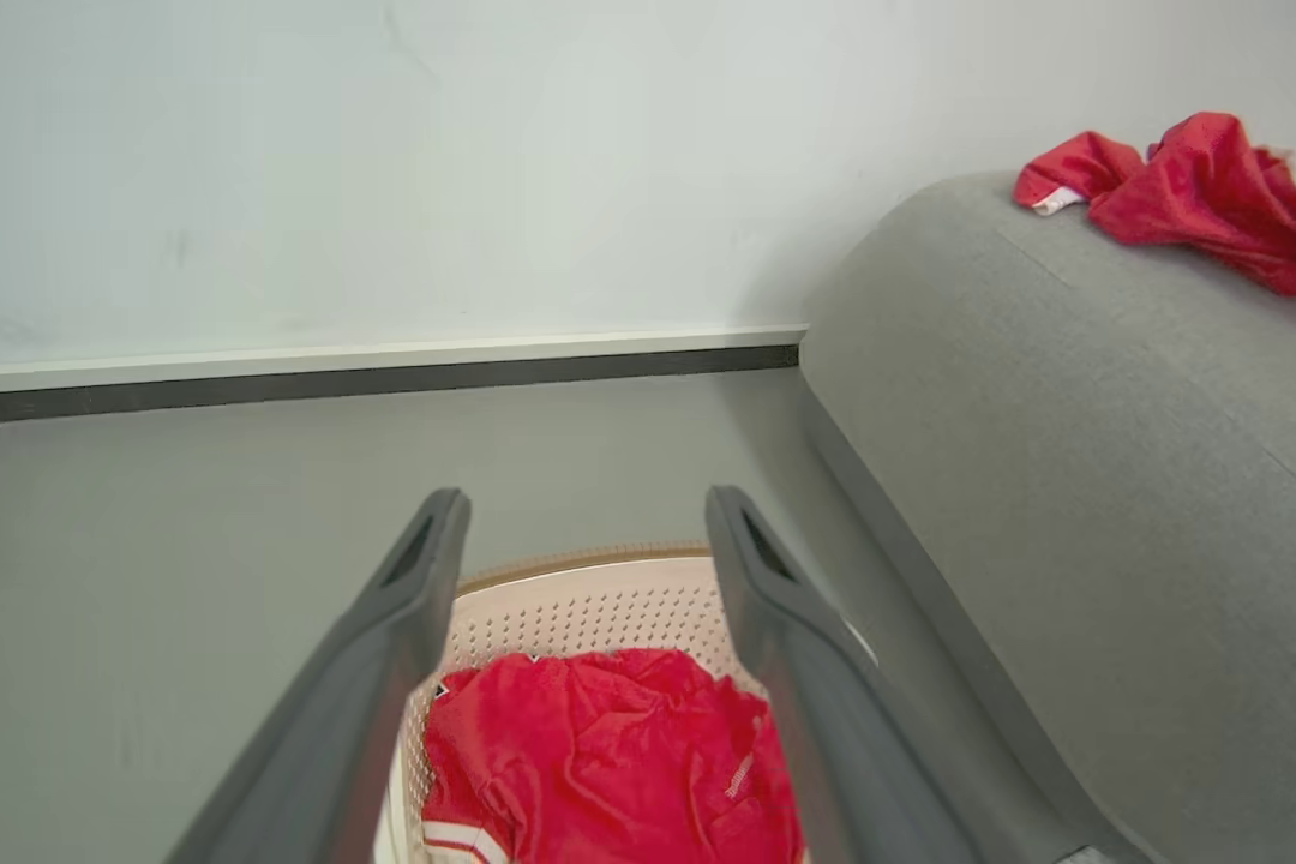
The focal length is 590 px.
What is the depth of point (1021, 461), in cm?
41.6
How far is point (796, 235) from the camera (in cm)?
68.2
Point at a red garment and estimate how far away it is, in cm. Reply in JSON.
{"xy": [605, 757], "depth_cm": 42.4}
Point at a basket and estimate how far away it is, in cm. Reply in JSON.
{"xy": [616, 598], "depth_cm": 44.8}
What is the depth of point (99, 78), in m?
0.419
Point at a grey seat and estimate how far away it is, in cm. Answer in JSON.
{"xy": [1075, 400], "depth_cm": 38.5}
